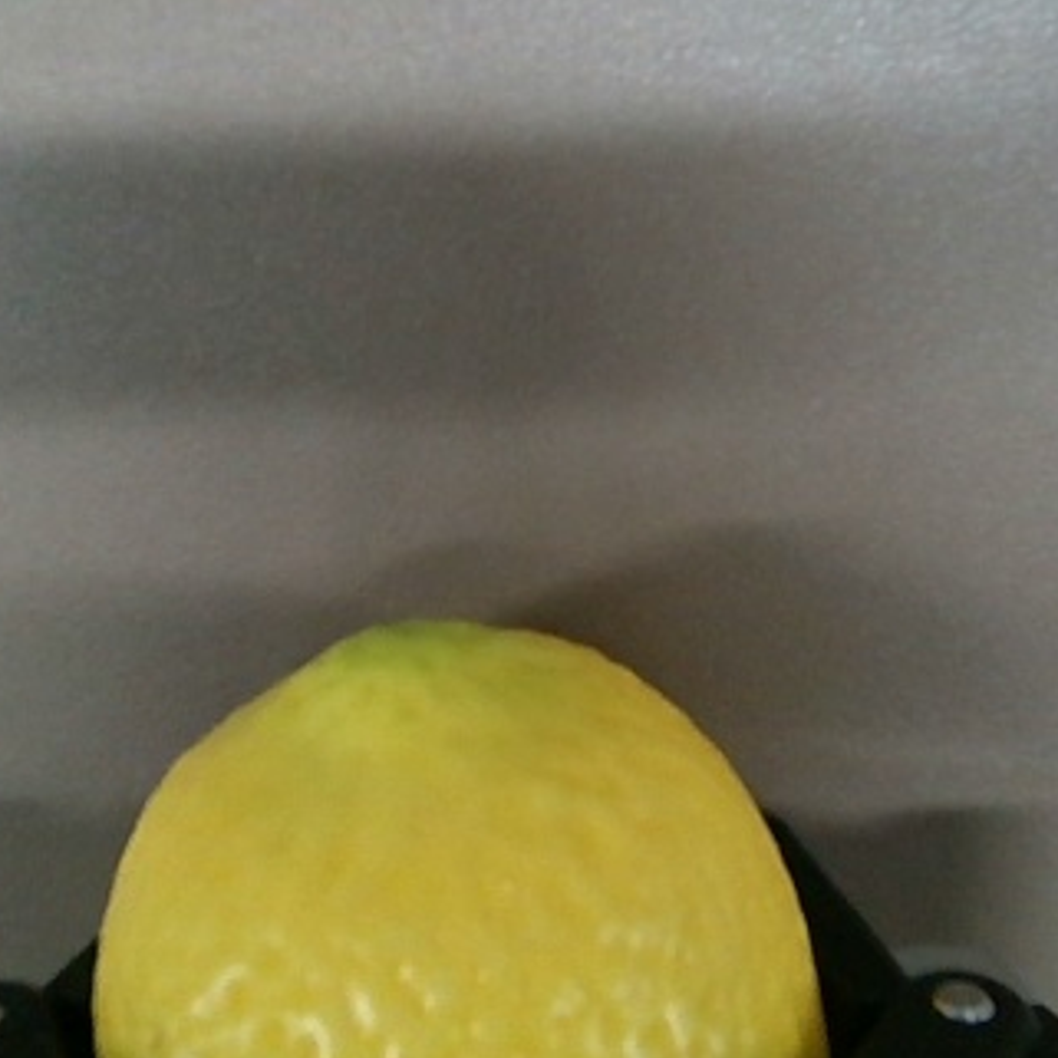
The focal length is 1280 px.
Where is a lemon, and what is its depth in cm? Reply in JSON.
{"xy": [456, 914], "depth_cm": 9.9}
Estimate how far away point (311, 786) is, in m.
0.108
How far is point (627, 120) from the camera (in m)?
0.133
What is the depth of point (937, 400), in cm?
13.8
